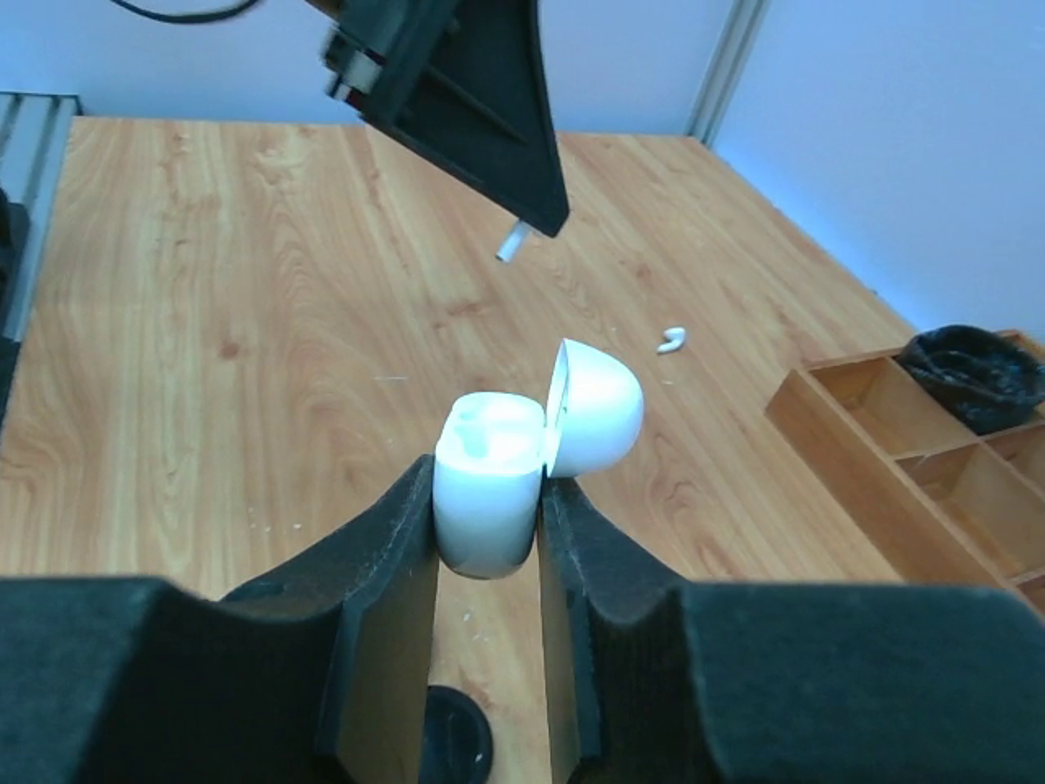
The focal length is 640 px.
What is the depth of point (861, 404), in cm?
47.9
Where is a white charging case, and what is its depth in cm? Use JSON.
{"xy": [498, 445], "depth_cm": 11.9}
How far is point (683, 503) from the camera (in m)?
0.390
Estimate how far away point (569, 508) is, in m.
0.107
